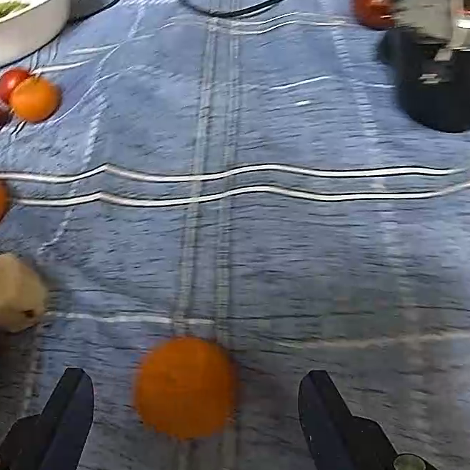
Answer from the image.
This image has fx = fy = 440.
Would you say the orange located at column 186, row 381 is narrower than 1 cm? Write 1 for yes and 0 for no.
Answer: 0
In which horizontal direction must the red tomato located at column 15, row 74 be translated to be centred in the frame?
Answer: right
On the screen, to get to the red tomato located at column 15, row 74, which vertical direction does the orange located at column 186, row 381 need to take?
Answer: up
What horizontal direction, left or right, takes the red tomato located at column 15, row 74 to the orange located at column 186, row 381 in this picture?
Answer: right
Thinking about the orange located at column 186, row 381, would the red tomato located at column 15, row 74 need to go farther away from the camera or closer to the camera to end up in the same spot?
Answer: closer
